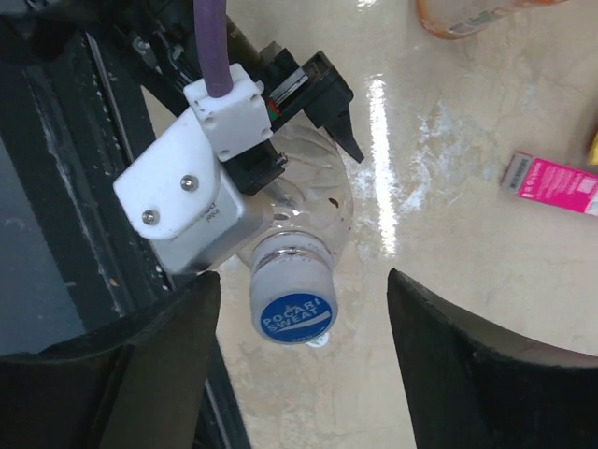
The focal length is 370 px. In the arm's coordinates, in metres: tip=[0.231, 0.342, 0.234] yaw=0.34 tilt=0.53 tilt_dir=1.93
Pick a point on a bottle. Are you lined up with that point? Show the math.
Bottle: at (291, 259)
Spot straight below the gripper: (302, 274)
Offset right in the image ≈ -0.004 m
Offset up in the image ≈ 0.013 m
Image right, in the arm's axes = (cos(yaw), sin(yaw)) = (cos(0.34), sin(0.34)) = (0.943, 0.333)
Image up, in the arm's axes = (-sin(yaw), cos(yaw)) = (-0.333, 0.943)
Move = offset right × image right + offset up × image up = -0.004 × (0.943, 0.333) + 0.013 × (-0.333, 0.943) = (-0.008, 0.011) m
Target = tip + move = (0.231, 0.342) + (-0.008, 0.011) = (0.223, 0.353) m
Distance to move = √((-0.008)² + 0.011²) = 0.014 m
Lined up (within 0.02 m)? 0.014 < 0.02, so yes
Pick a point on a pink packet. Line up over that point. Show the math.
Pink packet: at (538, 180)
Spot straight below the gripper: (302, 274)
Offset right in the image ≈ 0.202 m
Offset up in the image ≈ 0.001 m
Image right, in the arm's axes = (cos(yaw), sin(yaw)) = (cos(0.34), sin(0.34)) = (0.943, 0.333)
Image up, in the arm's axes = (-sin(yaw), cos(yaw)) = (-0.333, 0.943)
Move = offset right × image right + offset up × image up = 0.202 × (0.943, 0.333) + 0.001 × (-0.333, 0.943) = (0.190, 0.068) m
Target = tip + move = (0.231, 0.342) + (0.190, 0.068) = (0.421, 0.410) m
Distance to move = √(0.190² + 0.068²) = 0.202 m
Lined up to begin with (within 0.02 m)? 0.202 ≥ 0.02, so no
